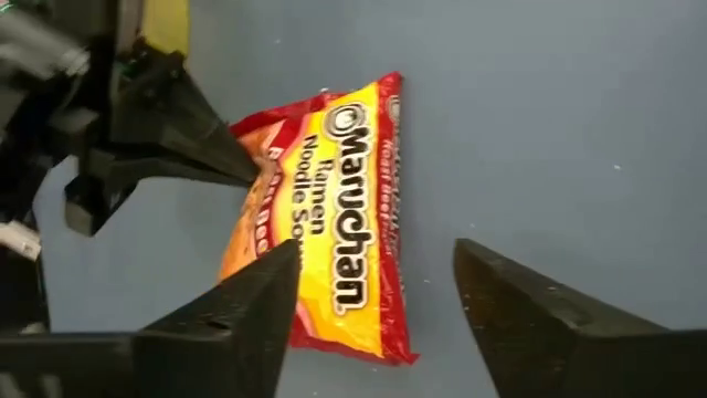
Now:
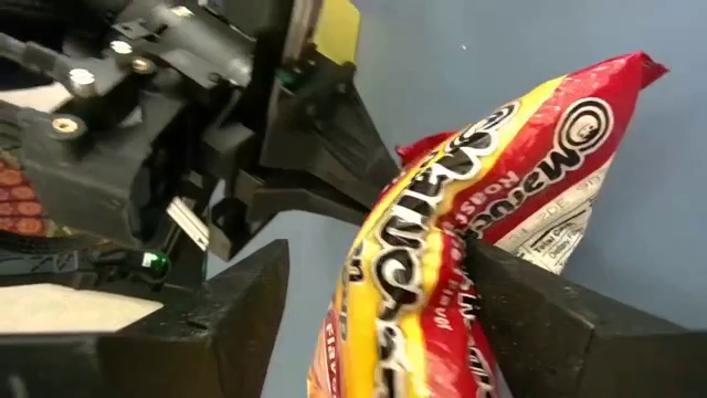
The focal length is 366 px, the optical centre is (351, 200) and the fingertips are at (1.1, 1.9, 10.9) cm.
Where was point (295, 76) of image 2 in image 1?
[132, 66]
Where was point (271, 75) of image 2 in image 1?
[109, 65]
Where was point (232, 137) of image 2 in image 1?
[79, 119]
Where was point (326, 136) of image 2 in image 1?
[167, 113]
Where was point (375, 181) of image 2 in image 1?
[214, 145]
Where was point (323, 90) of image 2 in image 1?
[158, 75]
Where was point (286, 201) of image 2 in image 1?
[142, 170]
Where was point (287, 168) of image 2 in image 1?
[138, 142]
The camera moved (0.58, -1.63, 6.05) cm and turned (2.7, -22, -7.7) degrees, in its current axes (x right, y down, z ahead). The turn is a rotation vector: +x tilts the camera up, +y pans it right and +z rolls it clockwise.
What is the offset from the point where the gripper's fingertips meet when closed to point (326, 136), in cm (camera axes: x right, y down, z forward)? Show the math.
In image 1: (167, 113)
Lens distortion: small
Without the rotation = (167, 113) rotated by (-2.7, 22, 7.7) degrees = (332, 126)
Shift in y = 126 − 136 = -10 px
Pixels from centre = 126 − 200 = -74 px
Depth = (focal length × move down − pixels from centre × move ahead) ÷ shift = (366 × (-1.63) − (-74) × 6.05) ÷ (-10) = (-596.58 − (-447.7)) ÷ (-10) = -148.88 ÷ (-10) = 14.9 cm
Right of the camera = (x − centre x) × depth ÷ focal length = (326 − 351) × 14.9 ÷ 366 = -1.0 cm
Down from the camera = (y − centre y) × depth ÷ focal length = (136 − 200) × 14.9 ÷ 366 = -2.6 cm
From the fingertips = (right, down, depth) − fingertips = (-1.0, -2.6, 14.9) − (1.1, 1.9, 10.9) = (-2.1, -4.5, 4.0) cm
Would the fingertips close on that exact spot? no
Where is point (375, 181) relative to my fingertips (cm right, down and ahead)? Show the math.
In image 1: (214, 145)
Lens distortion: small, but there's too little parallax to triangulate reliably
Depth by eye ≈ 15.5 cm
Right of the camera = (x − centre x) × depth ÷ focal length = (375 − 351) × 15.5 ÷ 366 = 1.0 cm
Down from the camera = (y − centre y) × depth ÷ focal length = (181 − 200) × 15.5 ÷ 366 = -0.8 cm
From the fingertips = (right, down, depth) − fingertips = (1.0, -0.8, 15.5) − (1.1, 1.9, 10.9) = (-0.1, -2.7, 4.6) cm
Would the fingertips close on that exact spot? no
